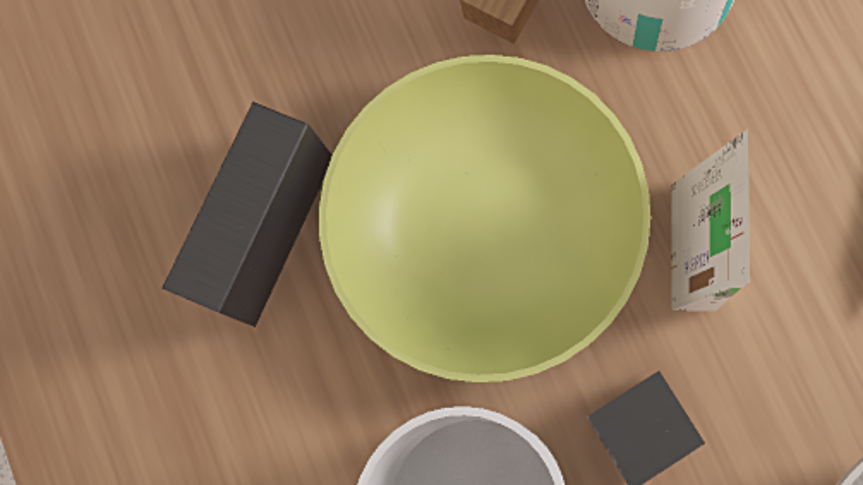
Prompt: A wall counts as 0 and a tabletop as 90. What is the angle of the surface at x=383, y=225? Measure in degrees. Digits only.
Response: 55

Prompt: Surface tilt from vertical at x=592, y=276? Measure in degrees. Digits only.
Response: 49

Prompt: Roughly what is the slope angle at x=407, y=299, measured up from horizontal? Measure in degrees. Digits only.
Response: 37

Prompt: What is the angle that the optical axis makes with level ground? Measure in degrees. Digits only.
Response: 80

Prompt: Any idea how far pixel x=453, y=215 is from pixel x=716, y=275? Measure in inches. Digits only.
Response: 5

